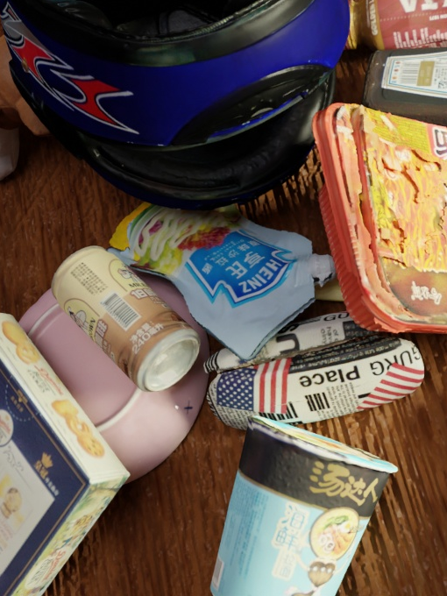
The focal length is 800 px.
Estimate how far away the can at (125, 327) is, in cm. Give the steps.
Endpoints: (66, 258), (184, 376)
Actual span ≈ 12.6 cm
Span in the image = √((184 - 66)² + (376 - 258)²) = 167 px
Distance from the camera = focal length · actual span / span in the image = 800 · 12.6 / 167 = 60.4 cm
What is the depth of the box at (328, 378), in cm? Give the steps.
Endpoints: (207, 400), (414, 343)
Actual span ≈ 16.0 cm
Span in the image = √((414 - 207)² + (400 - 343)²) = 215 px
Distance from the camera = focal length · actual span / span in the image = 800 · 16.0 / 215 = 59.5 cm
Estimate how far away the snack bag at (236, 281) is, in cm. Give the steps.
Endpoints: (144, 203), (288, 324)
Actual span ≈ 14.8 cm
Span in the image = √((288 - 144)² + (324 - 203)²) = 188 px
Distance from the camera = focal length · actual span / span in the image = 800 · 14.8 / 188 = 63.0 cm
